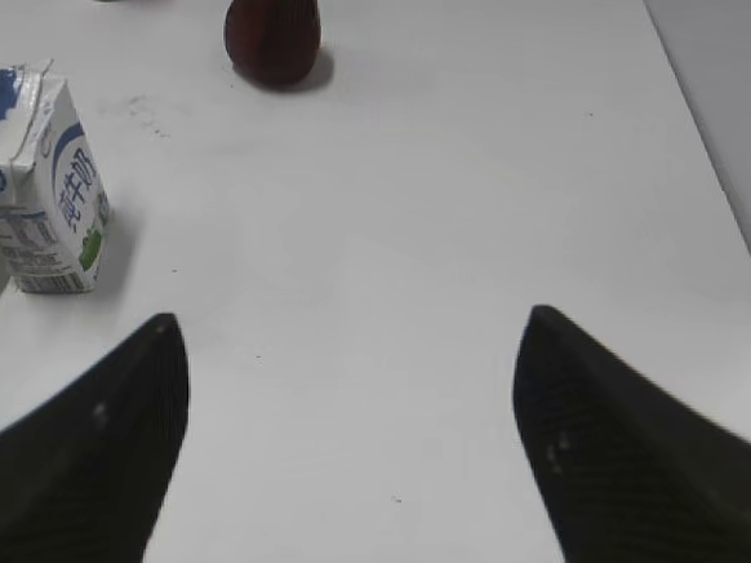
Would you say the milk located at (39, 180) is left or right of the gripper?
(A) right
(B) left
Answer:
B
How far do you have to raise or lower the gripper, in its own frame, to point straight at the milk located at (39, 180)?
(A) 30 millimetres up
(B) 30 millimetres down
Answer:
B
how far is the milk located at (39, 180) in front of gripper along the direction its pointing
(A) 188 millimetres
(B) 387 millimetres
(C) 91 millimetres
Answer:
A
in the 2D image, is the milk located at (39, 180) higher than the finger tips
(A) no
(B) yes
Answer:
B
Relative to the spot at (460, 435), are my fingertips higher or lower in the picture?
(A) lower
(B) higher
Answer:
B
